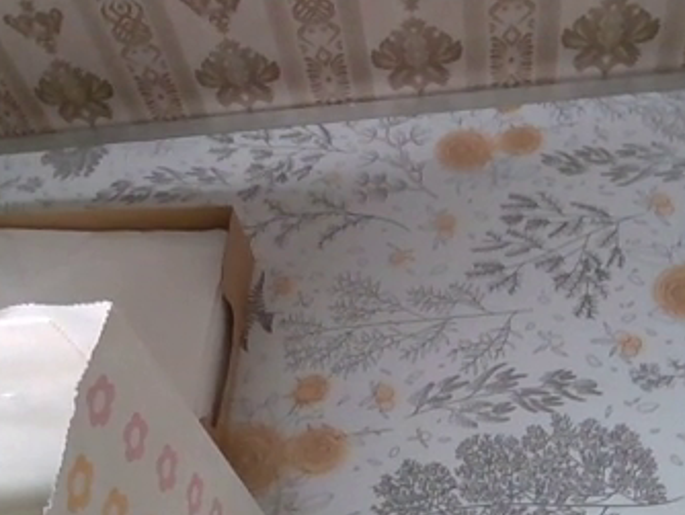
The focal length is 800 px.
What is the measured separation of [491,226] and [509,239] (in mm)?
16

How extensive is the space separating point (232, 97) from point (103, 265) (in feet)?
0.67

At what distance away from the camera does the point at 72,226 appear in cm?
54.3

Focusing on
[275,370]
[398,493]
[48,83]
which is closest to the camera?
[398,493]

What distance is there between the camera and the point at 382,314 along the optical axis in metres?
0.52

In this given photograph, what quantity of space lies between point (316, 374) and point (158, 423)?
10.28 inches

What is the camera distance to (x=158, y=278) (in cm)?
50.6

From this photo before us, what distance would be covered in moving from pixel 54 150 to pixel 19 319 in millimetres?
474

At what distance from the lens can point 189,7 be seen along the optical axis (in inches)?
23.01

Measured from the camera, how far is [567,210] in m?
0.54

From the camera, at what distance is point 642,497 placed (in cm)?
42.7

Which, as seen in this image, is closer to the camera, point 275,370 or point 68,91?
point 275,370

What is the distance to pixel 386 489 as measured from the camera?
450 mm

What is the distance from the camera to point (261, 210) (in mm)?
582

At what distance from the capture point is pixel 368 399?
48.3 centimetres

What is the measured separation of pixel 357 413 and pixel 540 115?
26.4cm

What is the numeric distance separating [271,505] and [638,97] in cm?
38.6

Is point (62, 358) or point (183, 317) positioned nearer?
point (62, 358)

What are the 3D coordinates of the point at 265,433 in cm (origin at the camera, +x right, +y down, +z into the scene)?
(-4.7, 10.6, 48.0)

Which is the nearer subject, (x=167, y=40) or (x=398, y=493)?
(x=398, y=493)

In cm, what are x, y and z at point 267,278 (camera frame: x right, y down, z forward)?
(-5.2, 1.4, 54.6)

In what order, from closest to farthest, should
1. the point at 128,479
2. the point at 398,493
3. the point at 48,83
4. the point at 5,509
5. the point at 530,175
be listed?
the point at 128,479 < the point at 5,509 < the point at 398,493 < the point at 530,175 < the point at 48,83

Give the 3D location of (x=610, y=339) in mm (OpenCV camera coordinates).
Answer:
(158, 48, 482)
